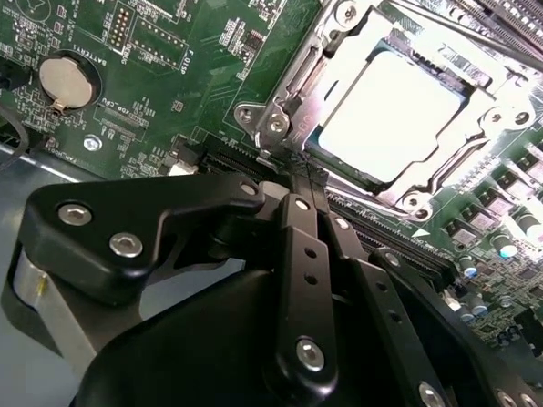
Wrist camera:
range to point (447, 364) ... 9.0 cm
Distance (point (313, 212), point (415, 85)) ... 6.0 cm
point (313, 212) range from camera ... 11.7 cm
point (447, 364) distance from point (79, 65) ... 15.4 cm
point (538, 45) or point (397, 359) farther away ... point (538, 45)
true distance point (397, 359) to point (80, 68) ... 14.0 cm
